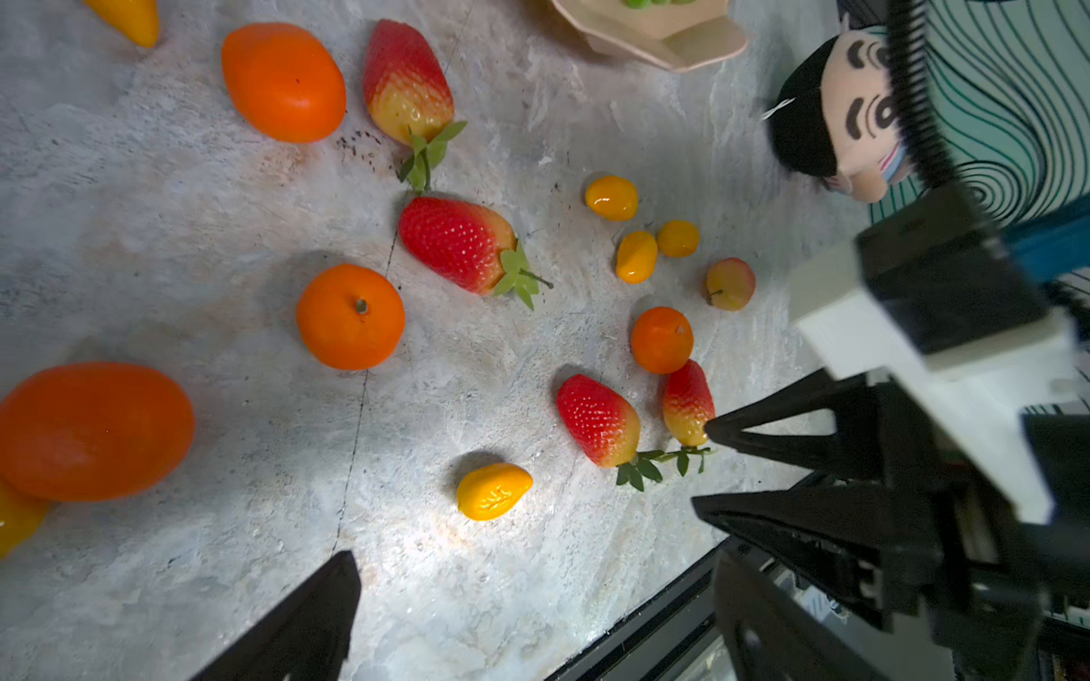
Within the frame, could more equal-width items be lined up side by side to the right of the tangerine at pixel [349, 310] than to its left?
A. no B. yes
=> B
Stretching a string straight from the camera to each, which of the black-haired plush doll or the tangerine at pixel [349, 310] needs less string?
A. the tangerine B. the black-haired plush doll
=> A
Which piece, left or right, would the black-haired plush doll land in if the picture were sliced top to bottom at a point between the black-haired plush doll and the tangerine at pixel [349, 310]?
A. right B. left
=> A
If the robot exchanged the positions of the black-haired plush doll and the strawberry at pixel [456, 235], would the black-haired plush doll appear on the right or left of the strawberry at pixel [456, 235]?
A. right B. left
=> B
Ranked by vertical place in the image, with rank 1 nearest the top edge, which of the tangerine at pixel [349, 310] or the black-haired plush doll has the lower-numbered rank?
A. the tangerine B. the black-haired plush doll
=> B
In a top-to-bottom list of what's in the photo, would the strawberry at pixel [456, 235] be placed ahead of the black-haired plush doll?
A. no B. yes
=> A
